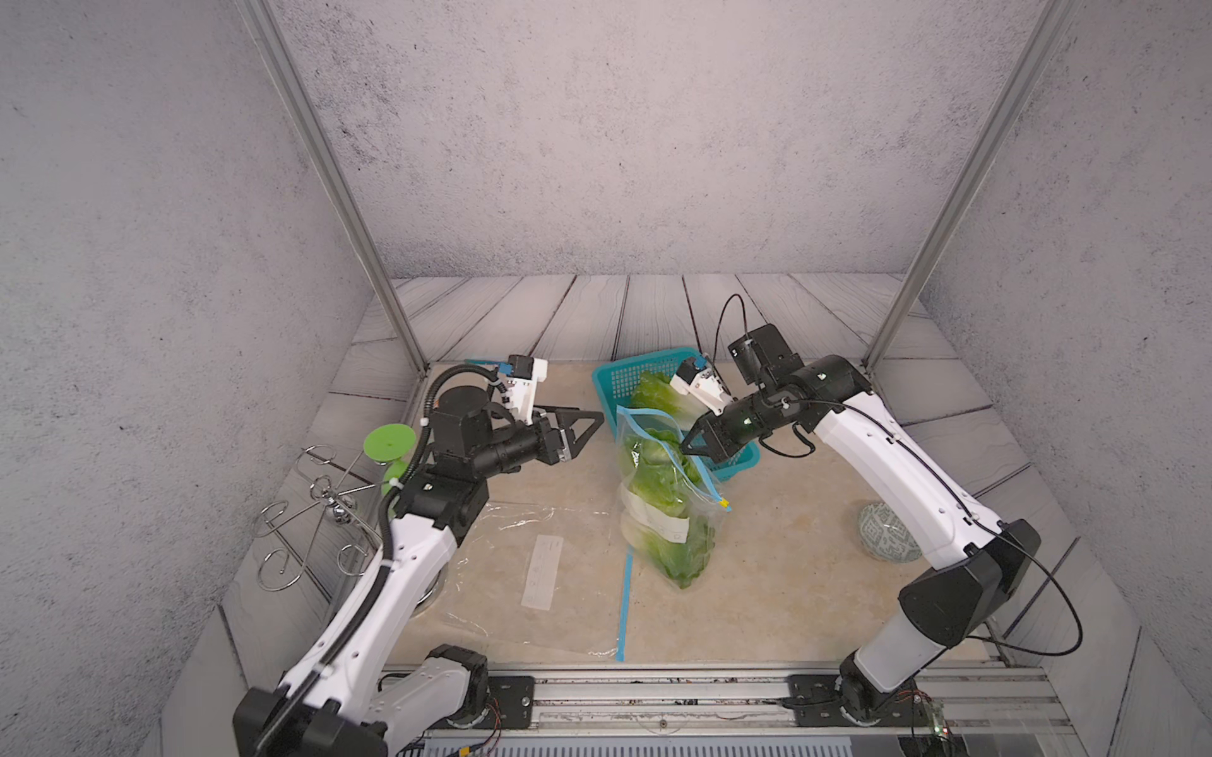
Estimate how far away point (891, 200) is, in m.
0.95
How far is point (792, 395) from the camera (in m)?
0.52
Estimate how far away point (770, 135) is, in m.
0.86
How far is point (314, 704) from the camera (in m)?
0.39
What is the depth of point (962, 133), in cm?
85.5
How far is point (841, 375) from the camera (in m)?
0.53
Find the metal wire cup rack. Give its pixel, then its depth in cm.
(333, 494), 64.8 cm
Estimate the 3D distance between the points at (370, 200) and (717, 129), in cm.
68.1
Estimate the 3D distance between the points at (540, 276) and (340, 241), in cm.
39.7
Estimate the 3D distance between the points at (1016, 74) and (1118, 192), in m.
0.28
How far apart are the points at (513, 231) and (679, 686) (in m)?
0.91
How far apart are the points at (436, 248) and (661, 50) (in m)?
0.58
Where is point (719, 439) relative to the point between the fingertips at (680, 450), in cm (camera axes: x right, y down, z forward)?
4.0, -2.5, -9.6
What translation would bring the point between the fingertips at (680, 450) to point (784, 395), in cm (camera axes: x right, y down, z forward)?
9.1, -8.3, -20.0
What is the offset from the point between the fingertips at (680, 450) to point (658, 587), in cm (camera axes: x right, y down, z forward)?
-2.4, 26.5, 13.4
